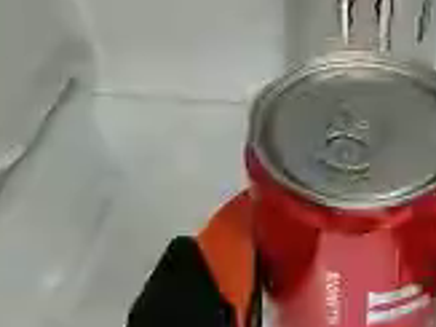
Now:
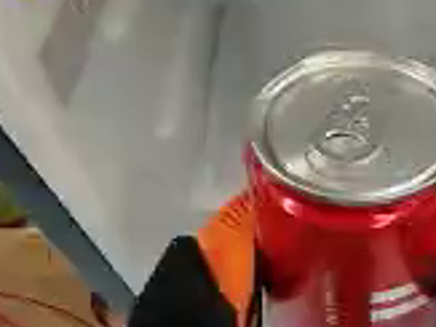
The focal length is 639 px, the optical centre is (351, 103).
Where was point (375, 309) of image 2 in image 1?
moved
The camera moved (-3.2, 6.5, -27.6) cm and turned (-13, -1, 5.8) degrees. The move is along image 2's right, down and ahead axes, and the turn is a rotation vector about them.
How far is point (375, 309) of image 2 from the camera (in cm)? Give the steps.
Same point in image 1: it moved, so can't triangulate
Depth by eye: about 16.6 cm
